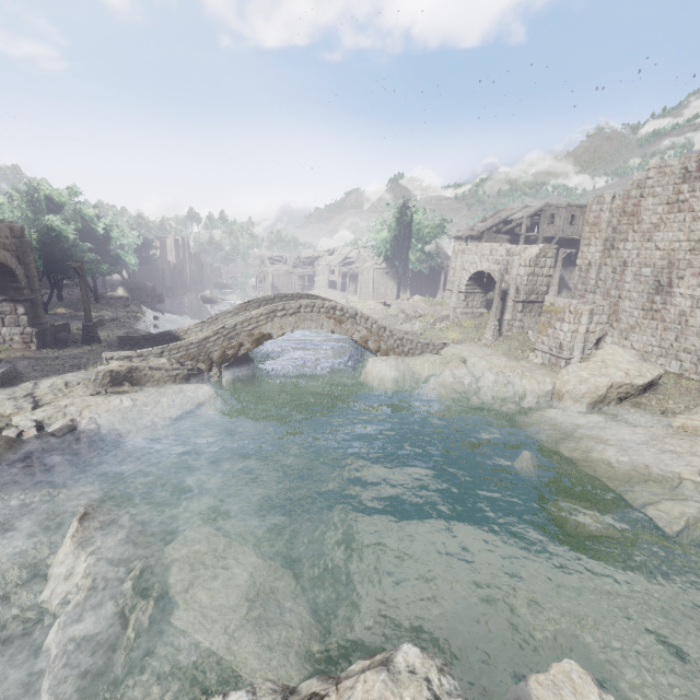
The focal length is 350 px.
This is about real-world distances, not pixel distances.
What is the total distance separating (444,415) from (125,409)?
44.9 ft

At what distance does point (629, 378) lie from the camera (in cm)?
1465

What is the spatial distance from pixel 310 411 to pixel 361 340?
6.15 meters

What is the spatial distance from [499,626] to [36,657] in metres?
8.39

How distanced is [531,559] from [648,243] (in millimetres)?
16940

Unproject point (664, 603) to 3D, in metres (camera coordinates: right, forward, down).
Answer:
(6.84, 7.61, 5.50)

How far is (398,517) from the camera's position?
409 inches

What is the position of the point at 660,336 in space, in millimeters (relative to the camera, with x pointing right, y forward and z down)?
(15089, 17031, -665)

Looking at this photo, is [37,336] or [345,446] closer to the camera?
[345,446]

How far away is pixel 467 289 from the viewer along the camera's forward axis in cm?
2889

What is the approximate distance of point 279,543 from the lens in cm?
931

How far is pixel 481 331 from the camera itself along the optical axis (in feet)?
85.0

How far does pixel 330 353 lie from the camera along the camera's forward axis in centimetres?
2752

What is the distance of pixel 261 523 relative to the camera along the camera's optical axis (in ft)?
32.3

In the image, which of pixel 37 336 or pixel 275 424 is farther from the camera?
pixel 37 336

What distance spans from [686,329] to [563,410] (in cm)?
730

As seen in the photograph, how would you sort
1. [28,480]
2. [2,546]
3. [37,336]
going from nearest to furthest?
[2,546] → [28,480] → [37,336]

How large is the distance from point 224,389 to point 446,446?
11.1m

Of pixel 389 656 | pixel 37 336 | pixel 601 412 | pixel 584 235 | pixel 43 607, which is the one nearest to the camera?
pixel 389 656

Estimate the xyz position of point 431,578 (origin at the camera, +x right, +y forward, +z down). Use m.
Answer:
(1.96, 8.43, 5.49)

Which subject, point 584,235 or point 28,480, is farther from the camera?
point 584,235

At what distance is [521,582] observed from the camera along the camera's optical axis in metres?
8.27

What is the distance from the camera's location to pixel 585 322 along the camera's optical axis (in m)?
18.5
